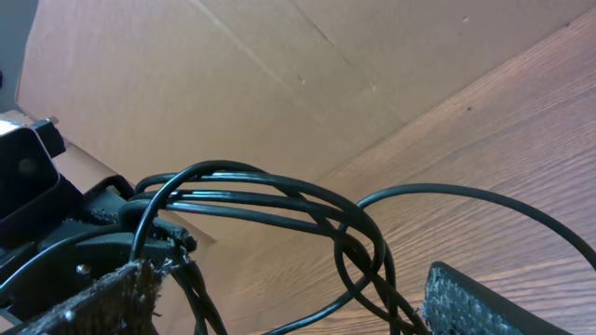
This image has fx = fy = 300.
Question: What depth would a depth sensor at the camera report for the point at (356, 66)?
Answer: 605 millimetres

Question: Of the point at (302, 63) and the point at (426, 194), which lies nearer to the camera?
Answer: The point at (426, 194)

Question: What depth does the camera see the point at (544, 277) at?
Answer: 298 millimetres

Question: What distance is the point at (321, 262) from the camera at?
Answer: 584 millimetres

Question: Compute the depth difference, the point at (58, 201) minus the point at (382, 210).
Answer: -353 millimetres

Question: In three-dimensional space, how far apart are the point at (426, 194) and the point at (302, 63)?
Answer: 355 millimetres

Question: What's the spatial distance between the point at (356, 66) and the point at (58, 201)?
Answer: 544 millimetres

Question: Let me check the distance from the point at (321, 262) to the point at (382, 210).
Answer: 155 millimetres

